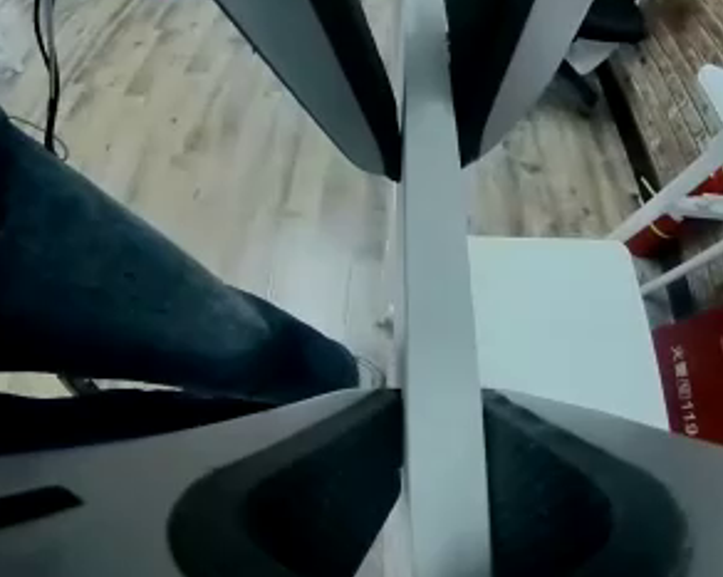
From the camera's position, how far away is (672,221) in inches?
31.77

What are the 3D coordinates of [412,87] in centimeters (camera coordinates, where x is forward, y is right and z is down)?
(11.3, 1.5, -6.6)

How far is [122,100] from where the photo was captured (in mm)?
1147

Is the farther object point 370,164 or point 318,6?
point 370,164

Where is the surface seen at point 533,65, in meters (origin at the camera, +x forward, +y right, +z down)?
(0.092, 0.051, -0.067)

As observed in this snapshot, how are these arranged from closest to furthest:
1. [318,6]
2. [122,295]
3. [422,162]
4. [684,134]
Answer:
[318,6] → [422,162] → [122,295] → [684,134]

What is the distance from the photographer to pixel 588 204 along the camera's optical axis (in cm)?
103.8

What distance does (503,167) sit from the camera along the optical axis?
1070 millimetres

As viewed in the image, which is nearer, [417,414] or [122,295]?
[417,414]

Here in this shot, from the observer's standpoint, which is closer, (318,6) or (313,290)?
(318,6)

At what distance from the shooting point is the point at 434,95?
109mm

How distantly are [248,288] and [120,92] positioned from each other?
0.912 m

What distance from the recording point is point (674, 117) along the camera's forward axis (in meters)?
0.849

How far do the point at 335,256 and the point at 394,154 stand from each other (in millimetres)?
867

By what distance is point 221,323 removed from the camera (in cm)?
38.4

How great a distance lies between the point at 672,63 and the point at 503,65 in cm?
135.6

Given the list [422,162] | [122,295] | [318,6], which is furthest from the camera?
[122,295]

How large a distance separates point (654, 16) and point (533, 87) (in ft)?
4.874

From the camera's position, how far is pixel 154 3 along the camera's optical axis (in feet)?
4.364

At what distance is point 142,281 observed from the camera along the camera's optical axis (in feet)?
0.957

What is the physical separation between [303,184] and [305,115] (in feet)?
0.862

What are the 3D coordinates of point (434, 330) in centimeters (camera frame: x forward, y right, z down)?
(9.7, 1.9, 1.1)

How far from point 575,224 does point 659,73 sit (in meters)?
0.636
